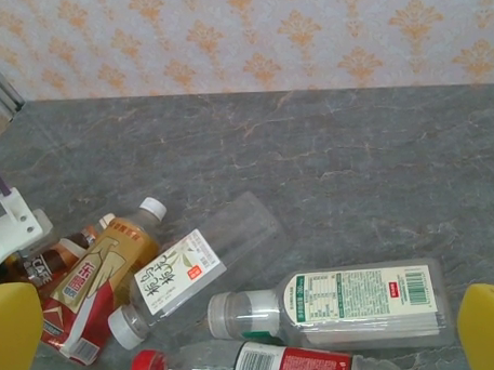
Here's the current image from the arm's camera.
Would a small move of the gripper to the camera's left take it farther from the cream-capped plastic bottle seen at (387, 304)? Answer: Yes.
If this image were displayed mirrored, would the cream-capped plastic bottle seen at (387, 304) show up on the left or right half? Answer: Left.
